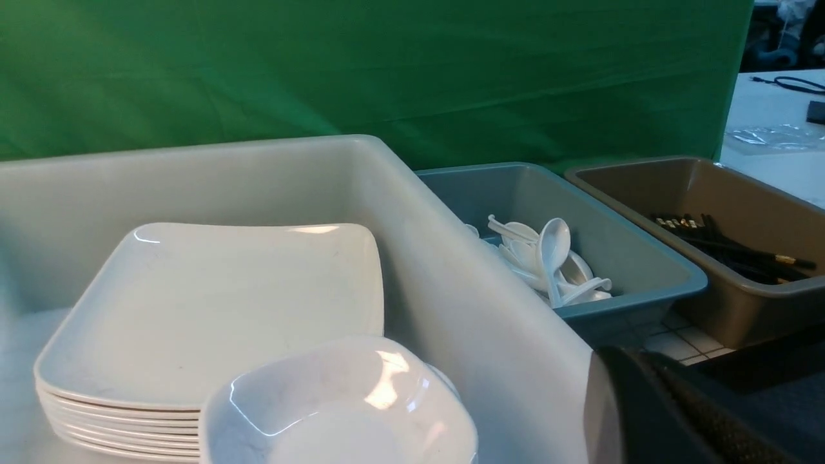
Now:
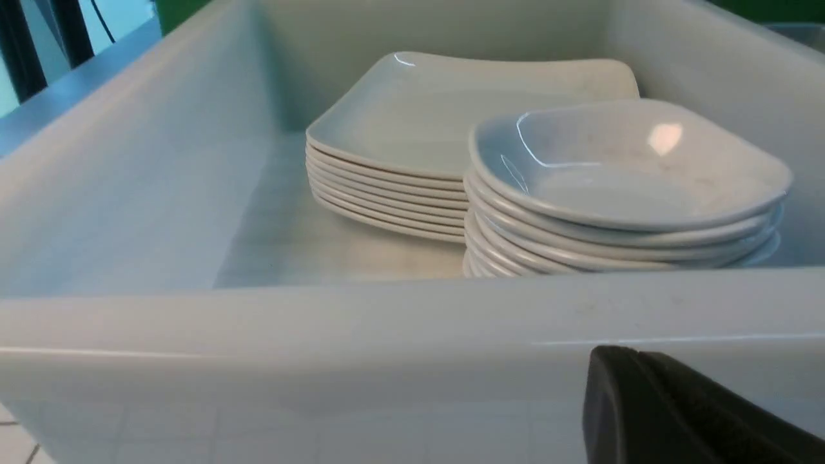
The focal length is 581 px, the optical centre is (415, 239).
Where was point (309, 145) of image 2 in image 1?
[40, 387]
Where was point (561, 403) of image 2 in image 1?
out of view
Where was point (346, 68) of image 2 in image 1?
[87, 244]
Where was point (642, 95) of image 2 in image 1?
[386, 255]
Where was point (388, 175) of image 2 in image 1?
[133, 412]
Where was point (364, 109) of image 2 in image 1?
[107, 312]
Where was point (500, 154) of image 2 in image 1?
[233, 432]
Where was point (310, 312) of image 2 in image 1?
out of view
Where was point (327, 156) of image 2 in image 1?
[61, 399]
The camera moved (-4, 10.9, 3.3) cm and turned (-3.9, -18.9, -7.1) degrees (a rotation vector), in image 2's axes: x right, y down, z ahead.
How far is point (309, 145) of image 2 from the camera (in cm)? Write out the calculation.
Match in image 1: (40, 387)
Lens distortion: small
With the camera's turn undone = (40, 387) rotated by (3.9, 18.9, 7.1) degrees = (263, 299)
Disparity in y = 299 − 145 = 154 px
Pixels from centre = 299 − 239 = 60 px
Depth = (focal length × move down − pixels from centre × move ahead) / disparity = (581 × 10.9 − 60 × 3.3) / 154 = (6332.9 − 198) / 154 = 6134.9 / 154 = 39.8 cm
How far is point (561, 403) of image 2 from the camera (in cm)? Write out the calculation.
Match in image 1: out of view, so can't triangulate
Depth by eye ≈ 14.4 cm
